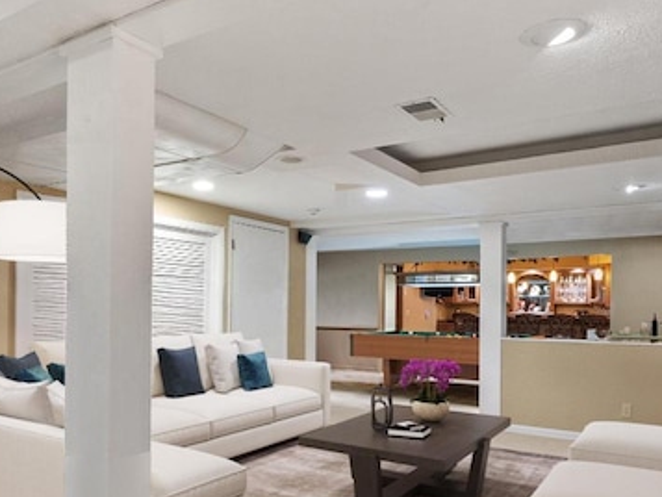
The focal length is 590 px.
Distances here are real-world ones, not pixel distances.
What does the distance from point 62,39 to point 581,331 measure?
30.2 feet

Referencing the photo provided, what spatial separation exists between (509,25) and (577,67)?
60 centimetres

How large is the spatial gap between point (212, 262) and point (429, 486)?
3.38 metres

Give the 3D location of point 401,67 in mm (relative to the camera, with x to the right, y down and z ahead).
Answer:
(306, -814, 2856)

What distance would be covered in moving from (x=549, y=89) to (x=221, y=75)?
5.33 feet

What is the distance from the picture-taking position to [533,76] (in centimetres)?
300

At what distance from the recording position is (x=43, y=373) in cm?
355

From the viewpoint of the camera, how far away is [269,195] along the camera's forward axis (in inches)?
227

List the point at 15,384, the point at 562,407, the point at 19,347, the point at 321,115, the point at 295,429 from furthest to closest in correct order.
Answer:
the point at 562,407, the point at 295,429, the point at 19,347, the point at 321,115, the point at 15,384

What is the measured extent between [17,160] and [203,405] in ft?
7.21

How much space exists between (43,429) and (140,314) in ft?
3.20

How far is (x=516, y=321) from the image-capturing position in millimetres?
10453

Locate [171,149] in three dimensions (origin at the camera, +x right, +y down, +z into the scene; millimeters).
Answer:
(-946, -575, 3463)

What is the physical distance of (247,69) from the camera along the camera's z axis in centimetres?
283

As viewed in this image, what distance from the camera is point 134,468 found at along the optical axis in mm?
1921

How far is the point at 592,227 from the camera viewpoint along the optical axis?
728 centimetres

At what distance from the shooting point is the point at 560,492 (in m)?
2.51

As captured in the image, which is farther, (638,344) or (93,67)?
(638,344)

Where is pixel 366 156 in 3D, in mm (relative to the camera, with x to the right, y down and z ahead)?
(227, -629, 4292)

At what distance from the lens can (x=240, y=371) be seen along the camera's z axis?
5.33 meters

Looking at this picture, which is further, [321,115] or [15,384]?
[321,115]

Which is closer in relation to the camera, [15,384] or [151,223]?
[151,223]

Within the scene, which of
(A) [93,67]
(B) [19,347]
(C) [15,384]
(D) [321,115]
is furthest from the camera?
(B) [19,347]
